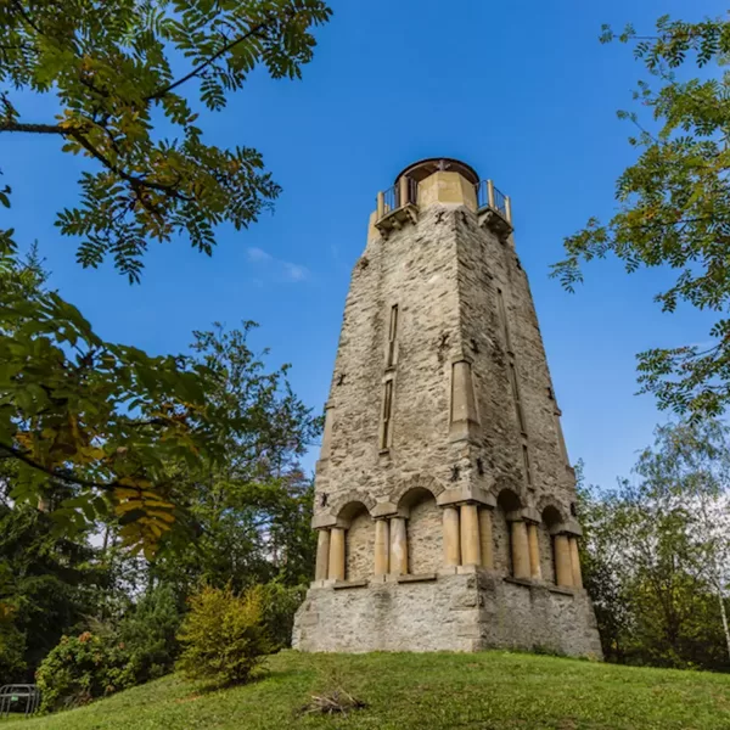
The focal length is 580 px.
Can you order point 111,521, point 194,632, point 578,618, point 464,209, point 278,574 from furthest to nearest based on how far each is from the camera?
point 278,574 → point 464,209 → point 578,618 → point 194,632 → point 111,521

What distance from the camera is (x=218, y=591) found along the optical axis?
10812mm

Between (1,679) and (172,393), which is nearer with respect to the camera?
(172,393)

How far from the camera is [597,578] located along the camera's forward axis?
2005cm

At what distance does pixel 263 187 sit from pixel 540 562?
12079 mm

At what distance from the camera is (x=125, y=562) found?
70.7 ft

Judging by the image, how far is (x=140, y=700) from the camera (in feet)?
34.1

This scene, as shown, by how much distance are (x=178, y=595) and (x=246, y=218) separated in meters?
18.4

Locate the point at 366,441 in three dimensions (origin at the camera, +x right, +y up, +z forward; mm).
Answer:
(45, -1888, 14297)

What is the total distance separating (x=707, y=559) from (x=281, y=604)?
13.8 m

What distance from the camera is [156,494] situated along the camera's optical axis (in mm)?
1951

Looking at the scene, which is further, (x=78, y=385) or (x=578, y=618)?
(x=578, y=618)

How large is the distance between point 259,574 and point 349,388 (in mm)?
8172

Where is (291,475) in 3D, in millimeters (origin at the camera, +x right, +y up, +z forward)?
(-2834, -4239, 22172)

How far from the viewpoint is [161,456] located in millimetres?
2020

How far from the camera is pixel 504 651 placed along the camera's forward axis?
10.4 meters

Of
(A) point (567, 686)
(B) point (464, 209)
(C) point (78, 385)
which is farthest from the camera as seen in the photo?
(B) point (464, 209)

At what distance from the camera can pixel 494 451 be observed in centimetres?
1296

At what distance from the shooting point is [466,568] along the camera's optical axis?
10992mm

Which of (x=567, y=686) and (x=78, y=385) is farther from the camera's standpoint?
(x=567, y=686)

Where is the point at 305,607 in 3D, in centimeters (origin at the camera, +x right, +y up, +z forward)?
(-134, -553, 1312)

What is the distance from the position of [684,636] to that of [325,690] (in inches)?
630

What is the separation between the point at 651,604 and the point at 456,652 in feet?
40.2
